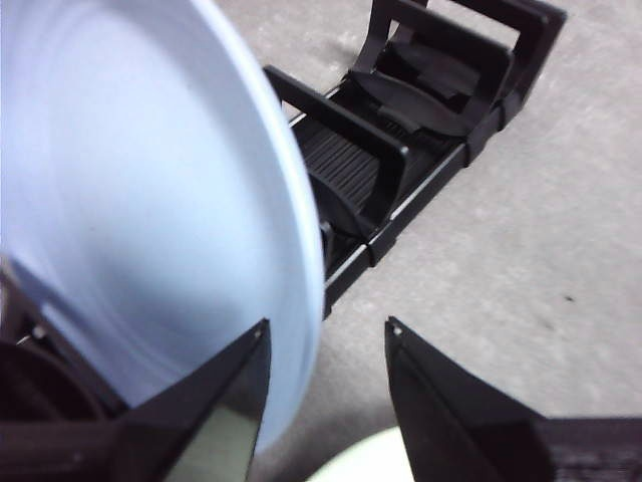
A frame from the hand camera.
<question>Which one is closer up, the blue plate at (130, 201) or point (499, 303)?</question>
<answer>The blue plate at (130, 201).</answer>
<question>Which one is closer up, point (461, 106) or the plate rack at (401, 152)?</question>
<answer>The plate rack at (401, 152).</answer>
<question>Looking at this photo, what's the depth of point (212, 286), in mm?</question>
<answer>177 millimetres.</answer>
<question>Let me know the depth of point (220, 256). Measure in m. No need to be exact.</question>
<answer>0.17 metres.</answer>
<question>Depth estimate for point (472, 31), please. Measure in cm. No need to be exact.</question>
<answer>29 centimetres.</answer>
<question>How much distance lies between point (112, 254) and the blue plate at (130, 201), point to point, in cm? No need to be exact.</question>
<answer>3 centimetres.</answer>
